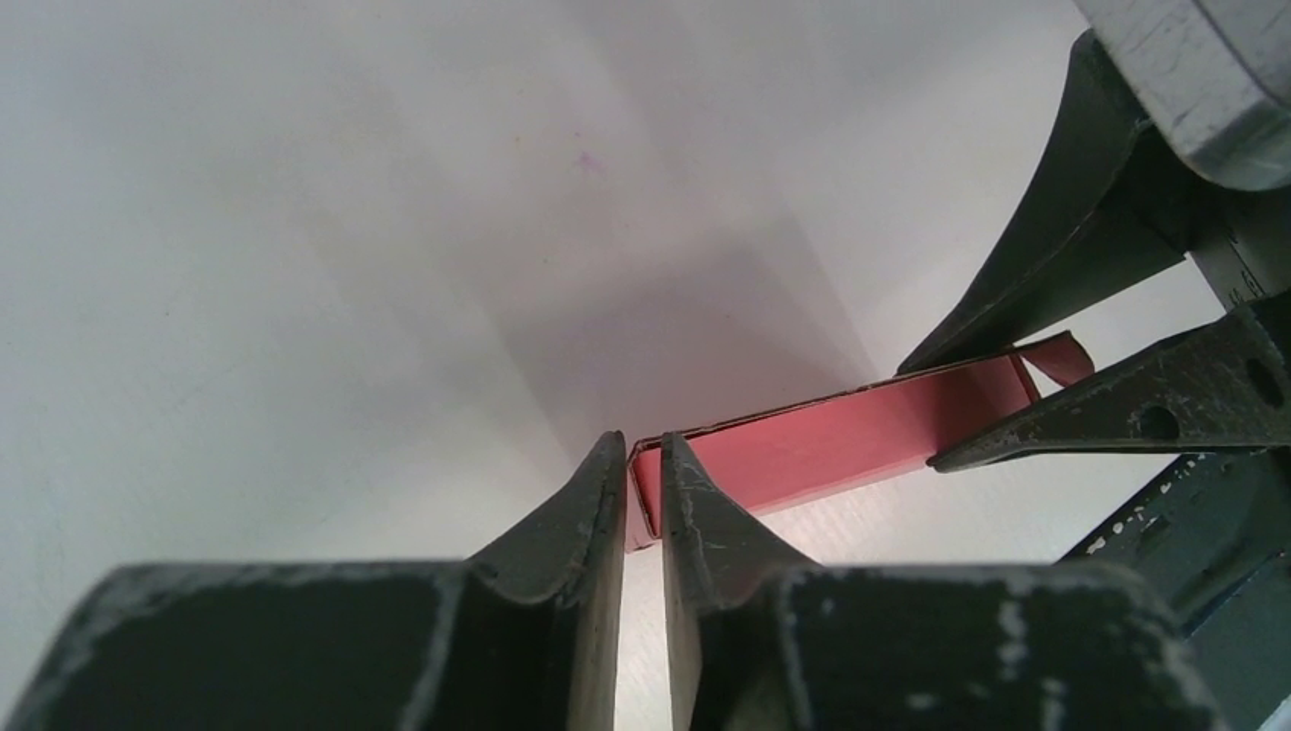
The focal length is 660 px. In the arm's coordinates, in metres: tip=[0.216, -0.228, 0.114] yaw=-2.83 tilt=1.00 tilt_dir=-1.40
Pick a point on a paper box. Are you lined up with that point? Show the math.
Paper box: pixel (795, 453)
Where the gripper would land, going straight down: (583, 441)
Gap right in the picture ≈ 0.047 m
Gap up in the picture ≈ -0.003 m
Picture right, in the arm's axes = (cos(yaw), sin(yaw)) = (cos(-2.83), sin(-2.83)) = (-0.952, -0.307)
Picture up, in the arm's axes = (-sin(yaw), cos(yaw)) = (0.307, -0.952)
Move = gap right × picture right + gap up × picture up = 0.047 × (-0.952, -0.307) + (-0.003) × (0.307, -0.952) = (-0.046, -0.012) m
Target = tip + move = (0.216, -0.228) + (-0.046, -0.012) = (0.170, -0.240) m
Length of the move = √((-0.046)² + (-0.012)²) = 0.048 m
Lined up (within 0.02 m)? 0.048 ≥ 0.02, so no
